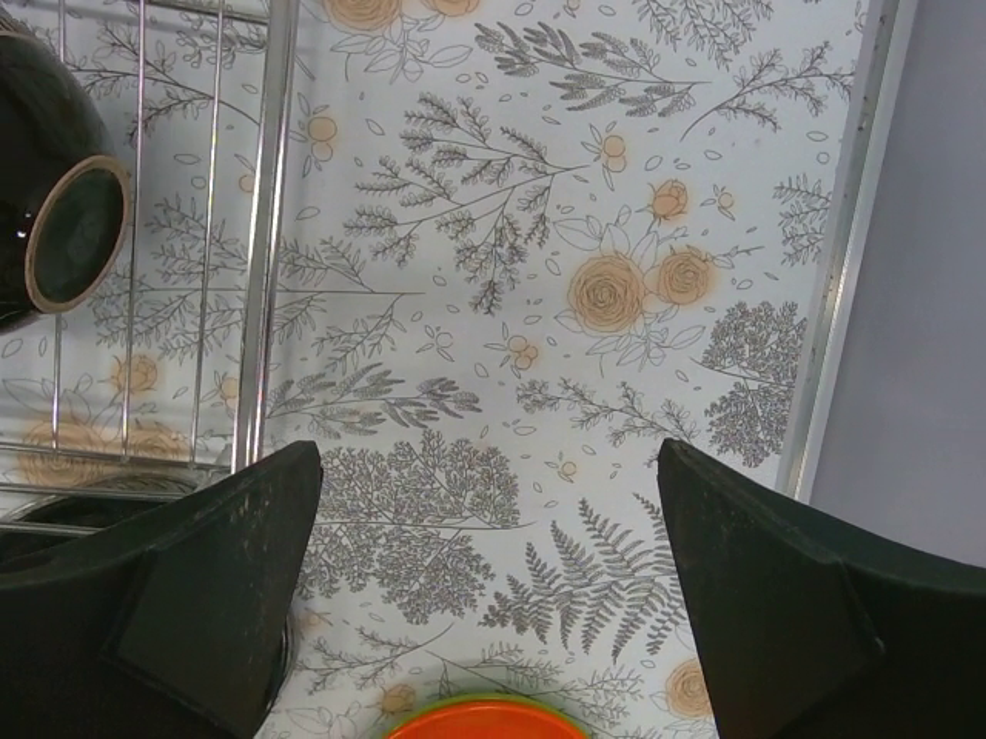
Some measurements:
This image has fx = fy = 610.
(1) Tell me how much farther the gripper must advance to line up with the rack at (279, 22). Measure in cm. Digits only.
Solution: 21.2
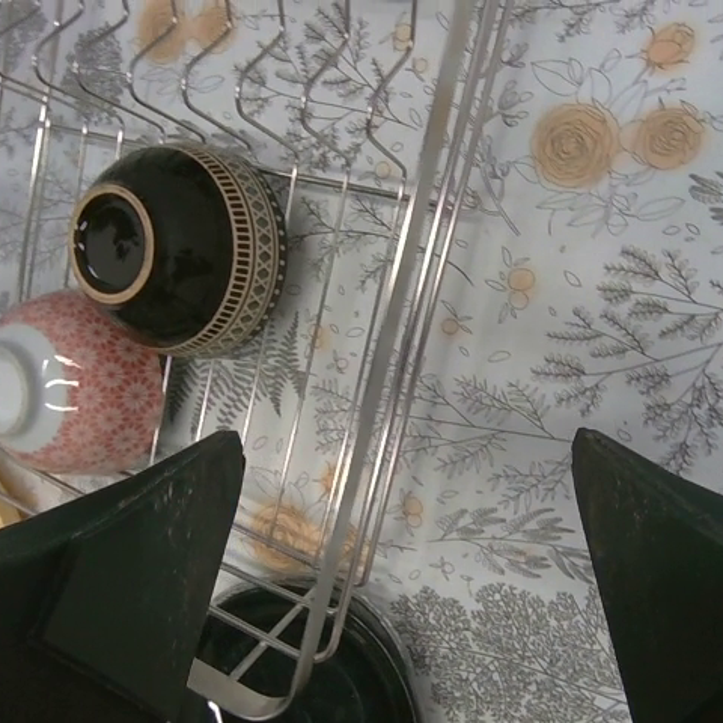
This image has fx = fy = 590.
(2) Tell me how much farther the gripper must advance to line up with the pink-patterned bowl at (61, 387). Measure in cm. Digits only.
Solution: 10.4
